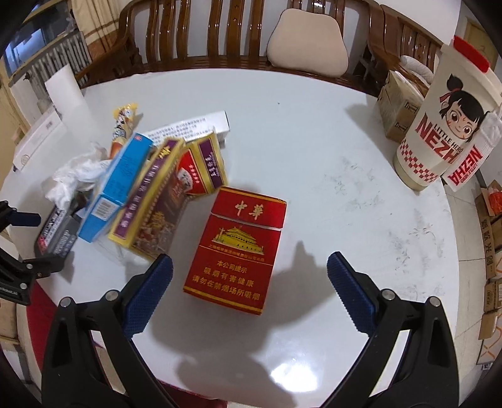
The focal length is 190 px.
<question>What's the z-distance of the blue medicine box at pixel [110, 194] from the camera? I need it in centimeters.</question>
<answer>Roughly 9 centimeters.</answer>
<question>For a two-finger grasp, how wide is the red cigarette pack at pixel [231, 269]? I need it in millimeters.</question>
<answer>Just about 53 millimeters.</answer>
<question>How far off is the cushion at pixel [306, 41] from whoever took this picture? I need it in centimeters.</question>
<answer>About 67 centimeters from the camera.</answer>
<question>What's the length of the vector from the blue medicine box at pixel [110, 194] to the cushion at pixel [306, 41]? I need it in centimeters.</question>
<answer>About 102 centimeters.</answer>
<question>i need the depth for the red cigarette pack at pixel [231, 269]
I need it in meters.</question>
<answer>0.12 meters or so.</answer>
